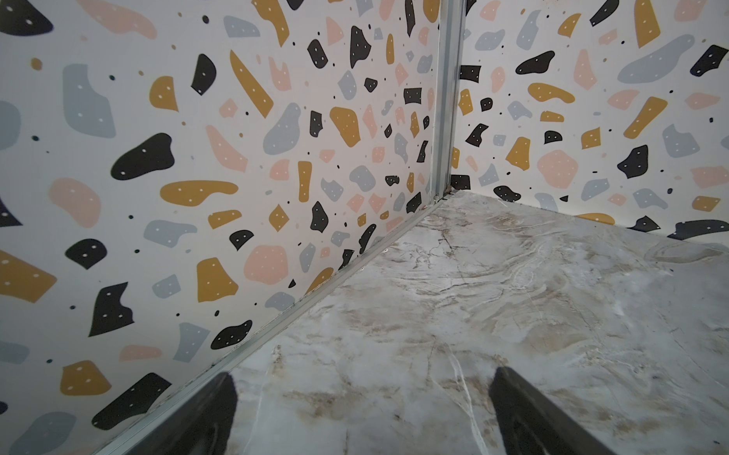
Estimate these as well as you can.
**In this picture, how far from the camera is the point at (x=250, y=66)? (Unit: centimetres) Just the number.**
26.7

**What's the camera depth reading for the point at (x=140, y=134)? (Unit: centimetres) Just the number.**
21.7

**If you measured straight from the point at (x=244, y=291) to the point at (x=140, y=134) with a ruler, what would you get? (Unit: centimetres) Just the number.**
18.3

